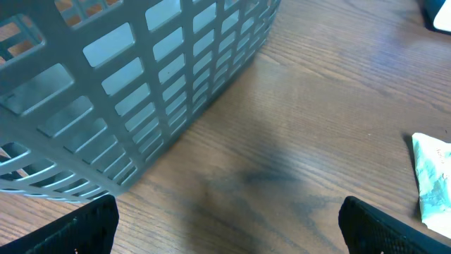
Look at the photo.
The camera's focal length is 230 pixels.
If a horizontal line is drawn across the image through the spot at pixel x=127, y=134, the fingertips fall below it.
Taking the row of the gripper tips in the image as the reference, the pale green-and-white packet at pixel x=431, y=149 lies above it.
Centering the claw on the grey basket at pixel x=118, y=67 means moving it 5.9 cm to the left and 4.7 cm up.
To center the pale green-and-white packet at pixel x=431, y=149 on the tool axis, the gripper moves 25.4 cm to the right and 7.6 cm down.
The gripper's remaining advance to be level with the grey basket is 5.5 cm.
